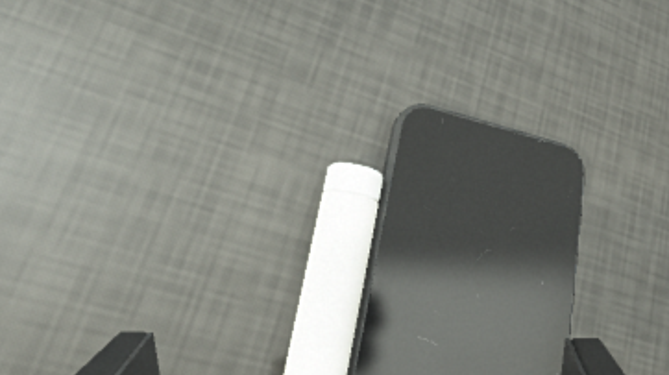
Q1. Estimate the sideways and vertical offset of pixel (291,172) from the gripper's line of sight. Measure in centimeters. Digits only. Use signs: + is right and down.
A1. [-3.1, -1.2]

Q2. How far is the phone laterally from where the fingertips are? Measure in centimeters. Digits only. Positive means right.
A2. +2.5

Q3. The marker: still ahead of the fingertips after they advance 10 cm in the direction they face? (yes/no)
A3. No.

Q4. Is the gripper going to be short of the phone even after moving 8 cm in the direction it points? (yes/no)
A4. No.

Q5. how far left-right is the marker relative to the hand
Measure in centimeters. Digits only. Count right as positive.
A5. -1.5

Q6. What direction, left or right, puts the gripper in line with pixel (148,257)?
A6. left

Q7. The distance from the gripper fingertips to pixel (605,302) is what? Measure in centimeters. Digits only.
A7. 13.1

